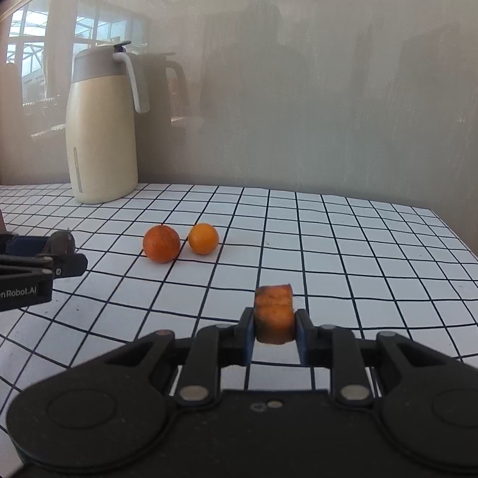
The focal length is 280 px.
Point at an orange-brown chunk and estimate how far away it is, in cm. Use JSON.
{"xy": [274, 313], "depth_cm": 13.4}
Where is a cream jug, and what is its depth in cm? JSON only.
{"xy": [99, 147], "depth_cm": 35.1}
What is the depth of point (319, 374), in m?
0.188
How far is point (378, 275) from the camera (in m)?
0.300
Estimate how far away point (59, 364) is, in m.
0.155
